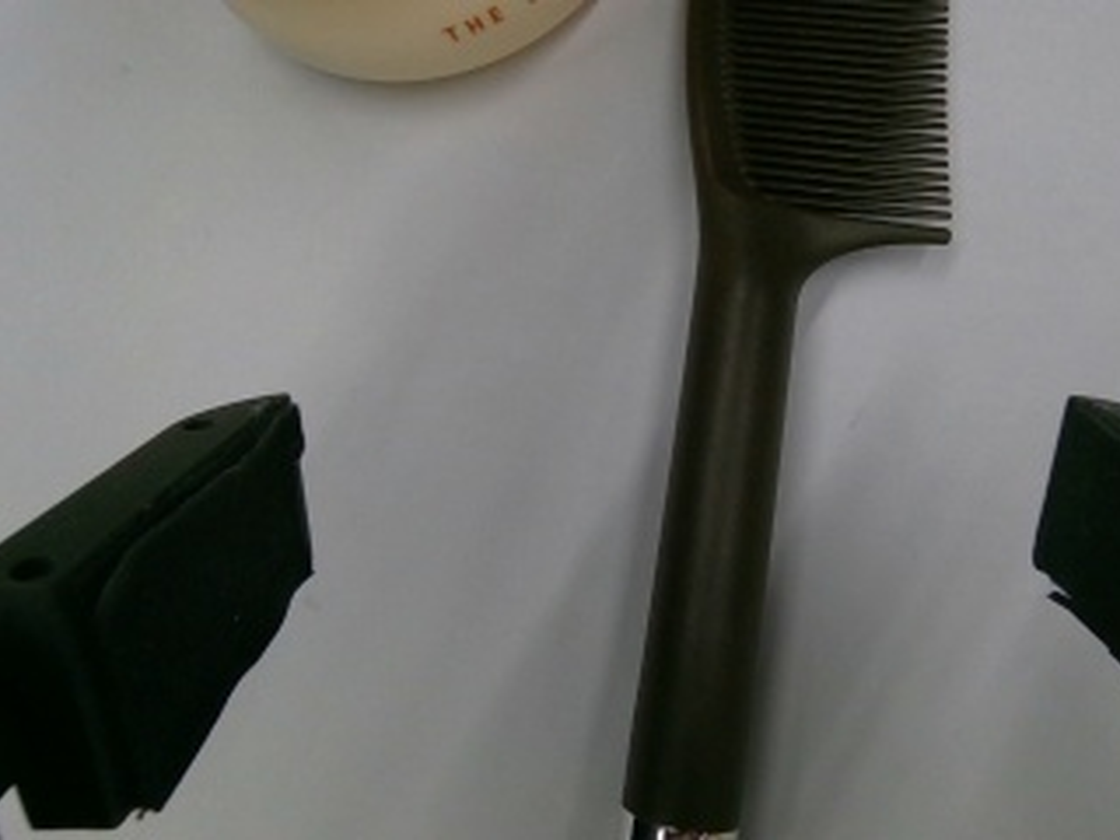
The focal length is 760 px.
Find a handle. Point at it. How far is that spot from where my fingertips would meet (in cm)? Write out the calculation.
Where the fingertips would meet: at (690, 433), depth ≈ 11.2 cm
Handle: at (691, 712), depth ≈ 12.2 cm
Forward = object depth - fingertip depth = 12.2 - 11.2 = 1.0 cm
Right of the fingertips ≈ 0.1 cm
Down from the fingertips ≈ 4.5 cm
Distance = sqrt(forward^2 + right^2 + down^2) = sqrt(1.0^2 + 0.1^2 + 4.5^2) = 4.6 cm
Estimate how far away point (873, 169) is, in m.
0.144
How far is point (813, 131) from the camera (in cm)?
14.6
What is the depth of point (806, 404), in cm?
14.2
